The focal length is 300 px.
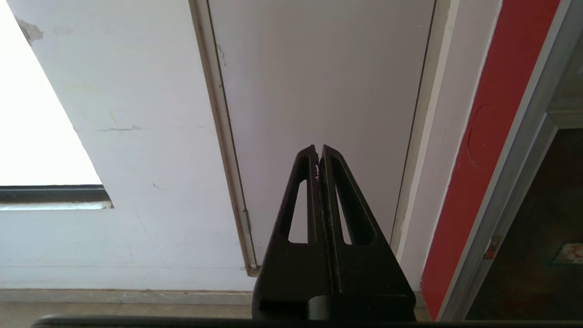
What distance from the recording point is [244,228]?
1.075 meters

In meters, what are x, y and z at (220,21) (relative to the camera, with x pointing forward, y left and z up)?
(0.693, 0.170, 0.345)

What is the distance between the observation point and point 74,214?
1.049m

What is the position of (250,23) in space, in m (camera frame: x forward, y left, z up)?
(0.693, 0.099, 0.340)

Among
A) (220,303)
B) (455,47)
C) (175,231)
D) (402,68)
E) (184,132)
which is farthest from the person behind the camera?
(220,303)

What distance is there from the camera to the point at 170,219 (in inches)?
40.41

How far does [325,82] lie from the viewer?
0.762m

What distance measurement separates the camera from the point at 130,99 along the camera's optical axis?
783 millimetres

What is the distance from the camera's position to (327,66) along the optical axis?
73.8cm

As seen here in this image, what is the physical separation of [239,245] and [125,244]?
0.448m

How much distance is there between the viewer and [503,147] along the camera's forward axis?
606 millimetres

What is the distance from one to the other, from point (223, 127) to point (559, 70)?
29.50 inches

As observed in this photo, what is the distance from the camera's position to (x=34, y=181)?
1073mm

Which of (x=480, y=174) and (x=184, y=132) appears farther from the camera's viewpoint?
(x=184, y=132)

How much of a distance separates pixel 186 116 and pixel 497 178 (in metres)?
0.772

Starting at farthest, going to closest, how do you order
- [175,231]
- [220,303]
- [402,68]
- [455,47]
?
[220,303]
[175,231]
[402,68]
[455,47]

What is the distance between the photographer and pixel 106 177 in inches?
36.92

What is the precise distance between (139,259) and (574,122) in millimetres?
1377

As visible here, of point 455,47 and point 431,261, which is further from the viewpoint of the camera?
point 431,261

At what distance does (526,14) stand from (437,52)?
0.187 m

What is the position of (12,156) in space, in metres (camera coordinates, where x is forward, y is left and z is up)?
(1.019, 0.979, 0.037)

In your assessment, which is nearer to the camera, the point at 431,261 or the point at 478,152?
the point at 478,152

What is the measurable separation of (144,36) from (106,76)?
161 millimetres
